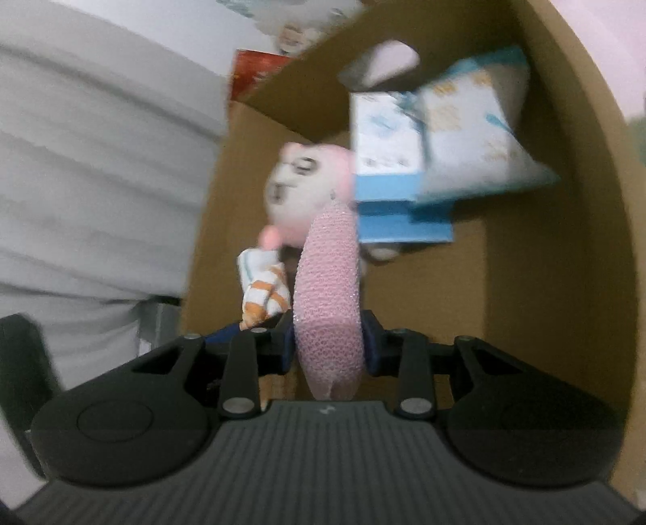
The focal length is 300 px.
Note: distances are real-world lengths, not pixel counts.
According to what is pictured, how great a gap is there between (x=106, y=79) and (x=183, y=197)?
72.3 cm

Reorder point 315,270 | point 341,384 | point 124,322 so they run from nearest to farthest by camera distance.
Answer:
1. point 341,384
2. point 315,270
3. point 124,322

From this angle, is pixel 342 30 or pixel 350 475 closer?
pixel 350 475

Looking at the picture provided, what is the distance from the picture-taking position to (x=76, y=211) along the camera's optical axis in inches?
33.50

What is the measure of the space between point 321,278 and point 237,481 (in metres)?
0.103

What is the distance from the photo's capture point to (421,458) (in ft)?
0.126

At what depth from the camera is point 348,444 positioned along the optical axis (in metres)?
0.044

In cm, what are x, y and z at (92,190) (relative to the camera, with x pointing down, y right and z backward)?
(-21.3, -92.2, -90.8)

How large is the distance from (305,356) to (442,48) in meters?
0.270

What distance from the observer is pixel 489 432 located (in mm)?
43

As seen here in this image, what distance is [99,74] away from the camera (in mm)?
918

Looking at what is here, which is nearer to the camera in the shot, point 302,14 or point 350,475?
point 350,475

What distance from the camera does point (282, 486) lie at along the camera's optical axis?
0.109 ft

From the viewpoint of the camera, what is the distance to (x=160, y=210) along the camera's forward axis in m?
1.115

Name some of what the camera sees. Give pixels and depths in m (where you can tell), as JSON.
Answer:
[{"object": "pink knitted cloth", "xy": [327, 291], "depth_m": 0.129}, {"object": "striped cloth", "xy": [265, 287]}, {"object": "white curtain", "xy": [101, 182], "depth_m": 0.942}]

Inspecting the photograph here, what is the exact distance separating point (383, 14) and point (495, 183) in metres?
0.180

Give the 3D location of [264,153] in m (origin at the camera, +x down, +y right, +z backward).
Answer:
(-0.094, -0.065, -0.297)

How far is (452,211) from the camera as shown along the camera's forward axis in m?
0.200
